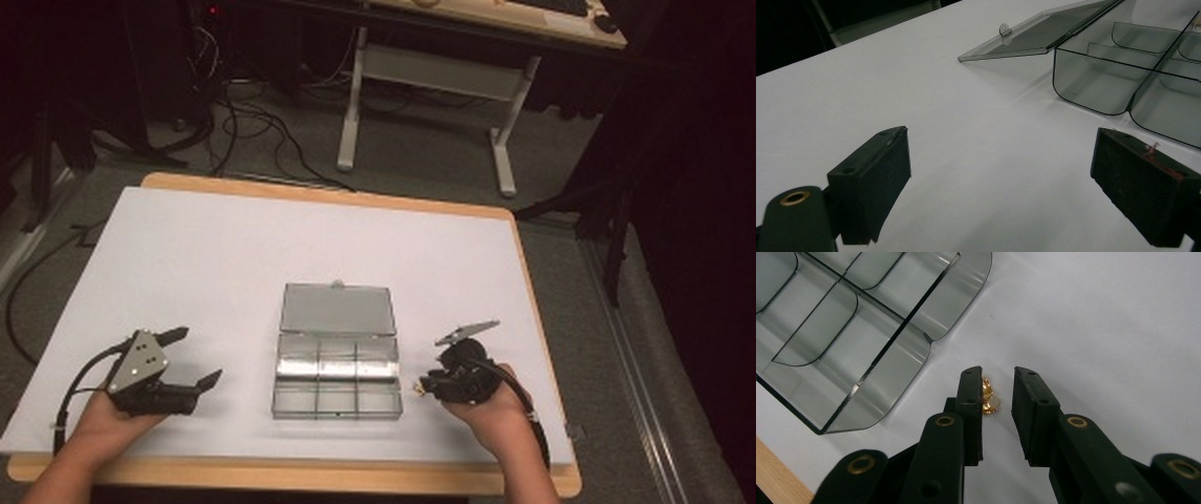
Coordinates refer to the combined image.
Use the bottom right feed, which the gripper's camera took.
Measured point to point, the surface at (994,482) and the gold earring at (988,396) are 5 centimeters apart.
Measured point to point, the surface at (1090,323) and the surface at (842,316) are 16 centimeters apart.
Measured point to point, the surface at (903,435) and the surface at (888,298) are 9 centimeters apart.
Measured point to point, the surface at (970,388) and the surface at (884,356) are 4 centimeters apart.
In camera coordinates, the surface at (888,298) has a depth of 15 centimeters.
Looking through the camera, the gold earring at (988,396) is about 13 centimeters away.
